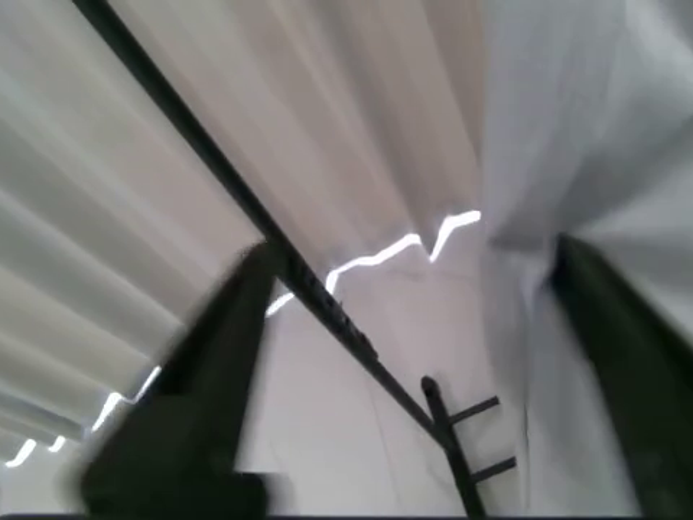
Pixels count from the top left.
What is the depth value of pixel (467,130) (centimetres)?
The camera is 129.1 cm from pixel (467,130).

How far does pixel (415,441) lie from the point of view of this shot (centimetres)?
Around 111.2 cm.

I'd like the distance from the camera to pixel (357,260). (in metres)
1.527 m, roughly.

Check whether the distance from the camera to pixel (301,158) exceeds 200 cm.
Nope.

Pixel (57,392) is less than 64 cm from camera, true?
Nope.

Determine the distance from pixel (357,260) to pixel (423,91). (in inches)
Close to 22.7 in.

